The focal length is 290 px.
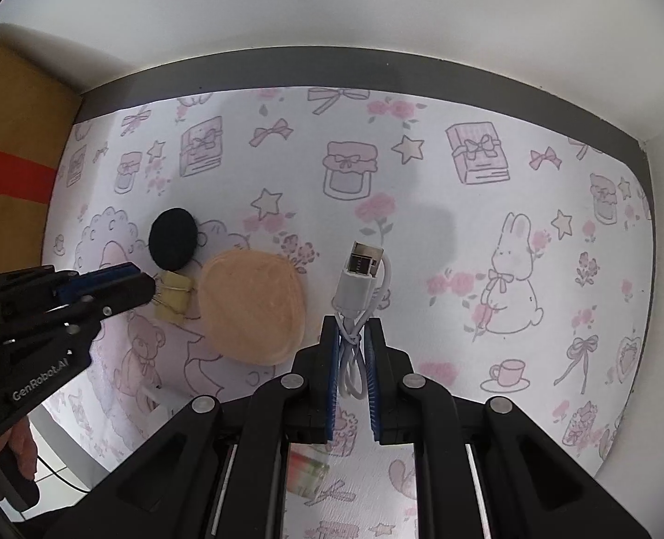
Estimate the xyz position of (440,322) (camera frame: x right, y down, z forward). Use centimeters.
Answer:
(6.0, 3.1, 15.1)

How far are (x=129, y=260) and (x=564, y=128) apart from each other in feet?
1.131

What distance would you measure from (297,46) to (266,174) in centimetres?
11.2

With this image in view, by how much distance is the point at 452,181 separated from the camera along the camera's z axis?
0.151 metres

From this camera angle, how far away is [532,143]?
14.3cm

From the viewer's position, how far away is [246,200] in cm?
16.9

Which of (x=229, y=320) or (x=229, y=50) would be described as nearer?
(x=229, y=320)

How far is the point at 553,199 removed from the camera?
141 millimetres

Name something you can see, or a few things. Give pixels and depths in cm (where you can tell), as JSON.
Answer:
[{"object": "patterned mat", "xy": [439, 168], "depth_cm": 15.3}, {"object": "puff", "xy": [253, 305], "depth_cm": 14.8}, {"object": "coiled white USB cable", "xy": [360, 284]}, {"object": "clip", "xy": [175, 296], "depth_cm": 16.8}, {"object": "brown cardboard box", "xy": [11, 144]}]

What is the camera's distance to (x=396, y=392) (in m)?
0.079

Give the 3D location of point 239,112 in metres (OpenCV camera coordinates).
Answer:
(-0.067, -0.109, 0.173)

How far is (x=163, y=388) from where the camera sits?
0.174 meters

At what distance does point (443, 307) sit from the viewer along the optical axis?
0.495ft

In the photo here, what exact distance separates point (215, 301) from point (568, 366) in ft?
0.750

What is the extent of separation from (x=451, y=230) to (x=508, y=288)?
0.050 metres

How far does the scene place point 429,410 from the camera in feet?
0.223

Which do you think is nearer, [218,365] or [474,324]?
[474,324]
